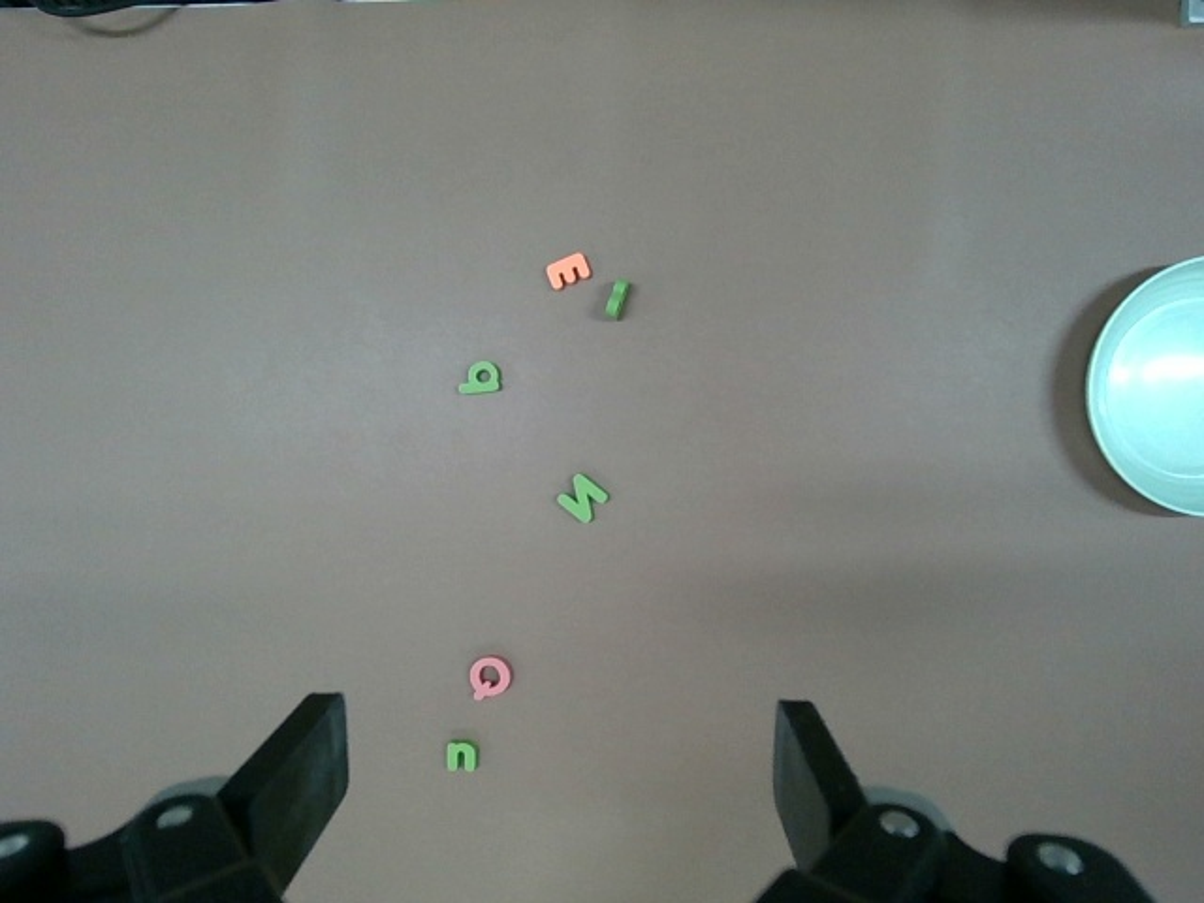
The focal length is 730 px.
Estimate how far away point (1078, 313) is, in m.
0.571
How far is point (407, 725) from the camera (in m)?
0.608
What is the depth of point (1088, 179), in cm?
56.6
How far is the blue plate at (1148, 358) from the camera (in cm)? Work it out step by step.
Real span ≈ 16.1 cm
Edges: (1145, 283), (1145, 495)
Apparent span = 495 - 283 = 212 px
Distance = focal length × real span / apparent span = 730 × 16.1 / 212 = 55.4 cm
